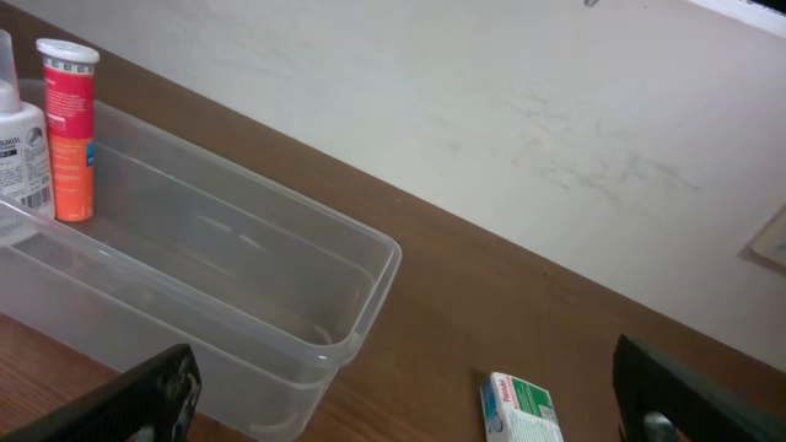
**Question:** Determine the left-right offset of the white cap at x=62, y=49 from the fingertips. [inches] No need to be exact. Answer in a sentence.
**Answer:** Relative to the jaws, the side-to-side position of the white cap at x=62, y=49 is 9 in left.

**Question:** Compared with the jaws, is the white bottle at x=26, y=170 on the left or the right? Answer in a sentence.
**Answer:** The lateral correction needed for the white bottle at x=26, y=170 is to the left.

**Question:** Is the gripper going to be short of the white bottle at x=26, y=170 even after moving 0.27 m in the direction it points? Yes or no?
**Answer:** No

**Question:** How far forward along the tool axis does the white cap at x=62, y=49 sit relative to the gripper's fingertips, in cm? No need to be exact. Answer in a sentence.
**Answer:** The forward distance from the fingertips along the approach axis to the white cap at x=62, y=49 is 22 cm.

